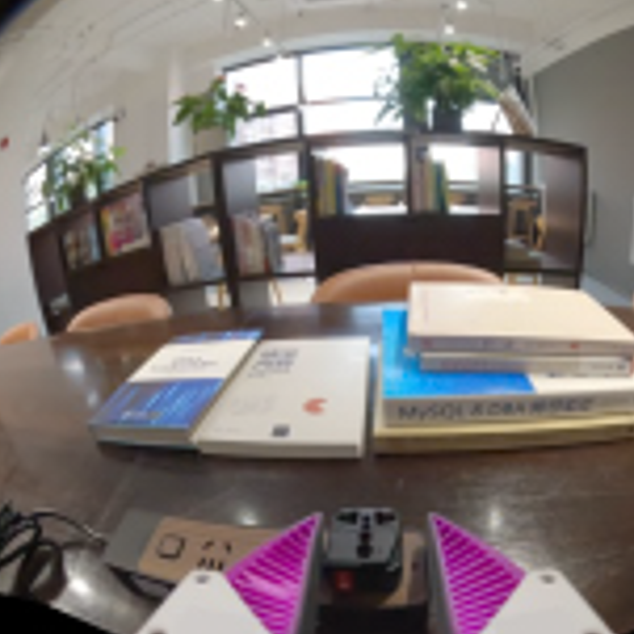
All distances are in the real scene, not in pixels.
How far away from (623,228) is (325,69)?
5.121 meters

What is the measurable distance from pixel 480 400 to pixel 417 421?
57mm

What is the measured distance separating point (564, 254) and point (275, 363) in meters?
1.641

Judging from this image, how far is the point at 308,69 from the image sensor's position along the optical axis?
17.277 ft

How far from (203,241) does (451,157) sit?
4.311 meters

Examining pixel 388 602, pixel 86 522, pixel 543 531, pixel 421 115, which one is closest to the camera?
pixel 388 602

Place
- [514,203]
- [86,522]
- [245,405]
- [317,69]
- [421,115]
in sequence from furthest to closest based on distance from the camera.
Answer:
[317,69], [514,203], [421,115], [245,405], [86,522]

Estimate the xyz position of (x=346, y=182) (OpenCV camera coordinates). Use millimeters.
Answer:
(111, -591, 1530)

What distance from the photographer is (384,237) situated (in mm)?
1453

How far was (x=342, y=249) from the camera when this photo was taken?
1.506 meters

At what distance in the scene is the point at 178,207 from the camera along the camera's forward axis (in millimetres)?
1927

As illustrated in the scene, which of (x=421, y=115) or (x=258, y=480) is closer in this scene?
(x=258, y=480)

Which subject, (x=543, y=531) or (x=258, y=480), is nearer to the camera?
(x=543, y=531)

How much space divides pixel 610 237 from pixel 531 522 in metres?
4.481

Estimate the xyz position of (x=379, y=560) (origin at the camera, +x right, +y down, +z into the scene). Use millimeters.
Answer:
(27, 114, 144)

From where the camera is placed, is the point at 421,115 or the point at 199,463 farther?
the point at 421,115

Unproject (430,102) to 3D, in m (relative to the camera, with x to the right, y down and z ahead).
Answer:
(0.459, -0.996, 1.399)

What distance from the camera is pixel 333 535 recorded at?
0.163 meters

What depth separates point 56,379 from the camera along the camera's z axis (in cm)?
57.7

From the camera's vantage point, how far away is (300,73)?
5306 millimetres

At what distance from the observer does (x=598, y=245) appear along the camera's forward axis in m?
3.462

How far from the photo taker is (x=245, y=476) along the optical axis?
299 millimetres

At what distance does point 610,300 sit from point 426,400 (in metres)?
4.068
